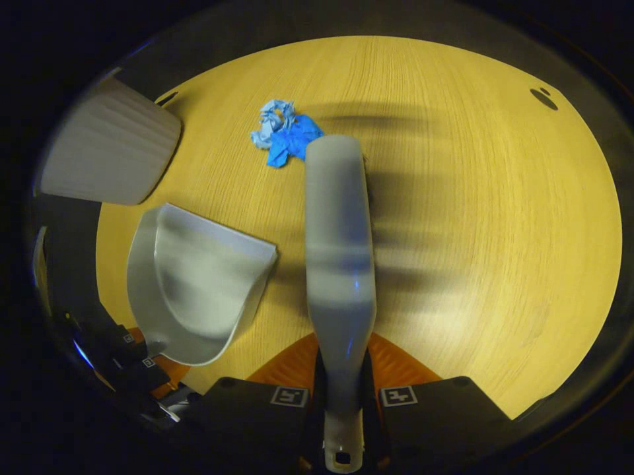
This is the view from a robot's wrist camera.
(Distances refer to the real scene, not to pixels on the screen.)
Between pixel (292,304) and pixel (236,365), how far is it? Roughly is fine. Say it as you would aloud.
twelve centimetres
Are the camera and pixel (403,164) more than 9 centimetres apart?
yes
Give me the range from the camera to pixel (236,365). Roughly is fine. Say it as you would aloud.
nineteen centimetres
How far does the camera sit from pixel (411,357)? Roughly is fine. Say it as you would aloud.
nine centimetres
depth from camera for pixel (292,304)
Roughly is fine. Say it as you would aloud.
eighteen centimetres
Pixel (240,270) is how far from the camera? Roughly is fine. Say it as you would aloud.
nineteen centimetres
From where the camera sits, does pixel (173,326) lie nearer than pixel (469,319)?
no
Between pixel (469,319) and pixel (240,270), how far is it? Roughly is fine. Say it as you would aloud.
twenty-one centimetres
